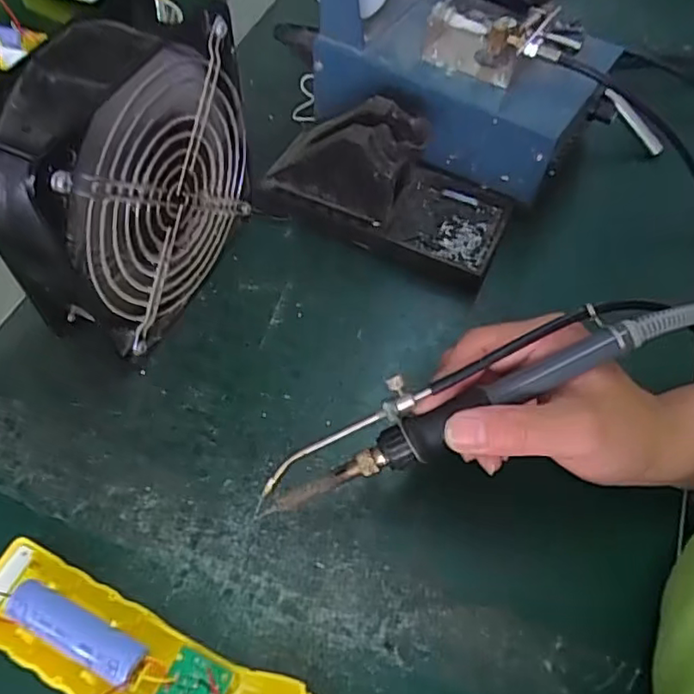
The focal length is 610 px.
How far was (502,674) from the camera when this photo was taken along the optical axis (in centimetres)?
27.8

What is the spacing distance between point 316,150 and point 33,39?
34.0 cm

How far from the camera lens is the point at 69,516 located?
31.0 cm

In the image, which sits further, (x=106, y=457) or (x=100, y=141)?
(x=106, y=457)

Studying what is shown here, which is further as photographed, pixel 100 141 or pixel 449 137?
pixel 449 137

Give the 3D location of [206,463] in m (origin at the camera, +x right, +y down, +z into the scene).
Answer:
(-0.076, 0.063, 0.328)

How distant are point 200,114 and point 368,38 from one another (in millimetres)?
166

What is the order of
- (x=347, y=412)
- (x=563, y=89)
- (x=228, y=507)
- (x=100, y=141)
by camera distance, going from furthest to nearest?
(x=563, y=89)
(x=347, y=412)
(x=228, y=507)
(x=100, y=141)

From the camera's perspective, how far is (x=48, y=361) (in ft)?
1.161

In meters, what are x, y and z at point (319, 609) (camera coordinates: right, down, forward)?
(-0.013, 0.125, 0.289)

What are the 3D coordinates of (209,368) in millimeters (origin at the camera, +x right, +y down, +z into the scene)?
(-82, 13, 361)

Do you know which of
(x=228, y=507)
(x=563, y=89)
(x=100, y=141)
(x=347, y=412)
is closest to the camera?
(x=100, y=141)

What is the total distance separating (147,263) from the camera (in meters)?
0.326

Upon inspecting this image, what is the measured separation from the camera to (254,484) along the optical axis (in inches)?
12.66

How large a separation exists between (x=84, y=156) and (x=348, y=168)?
6.79 inches

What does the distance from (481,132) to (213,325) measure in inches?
8.33

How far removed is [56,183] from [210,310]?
148mm

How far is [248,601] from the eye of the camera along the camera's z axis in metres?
0.290

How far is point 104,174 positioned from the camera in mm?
269

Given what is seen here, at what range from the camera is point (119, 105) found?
268 mm

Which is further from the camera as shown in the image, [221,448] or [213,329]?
[213,329]

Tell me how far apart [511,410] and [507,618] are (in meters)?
0.105

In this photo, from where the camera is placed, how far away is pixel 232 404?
348mm
